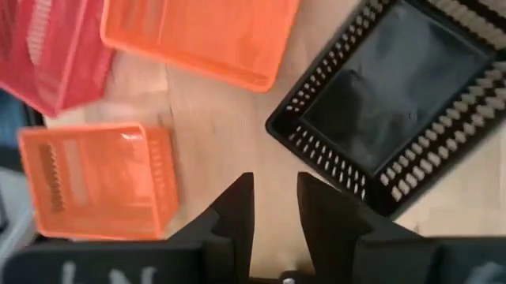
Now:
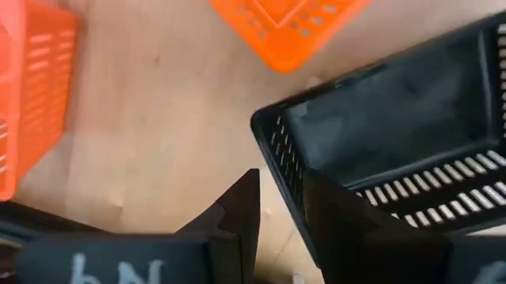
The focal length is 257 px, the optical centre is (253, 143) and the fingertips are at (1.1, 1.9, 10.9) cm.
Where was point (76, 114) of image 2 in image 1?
[183, 191]
